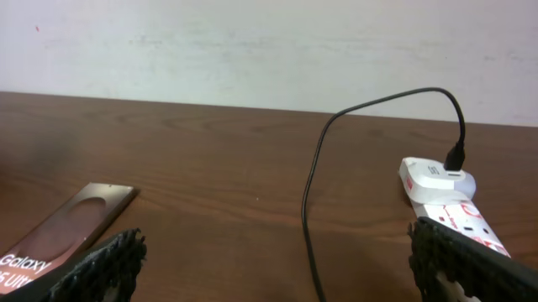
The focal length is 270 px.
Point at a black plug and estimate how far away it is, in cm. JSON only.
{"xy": [455, 159], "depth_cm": 31.0}
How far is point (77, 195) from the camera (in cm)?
36.4
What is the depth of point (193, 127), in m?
0.56
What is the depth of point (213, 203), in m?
0.36
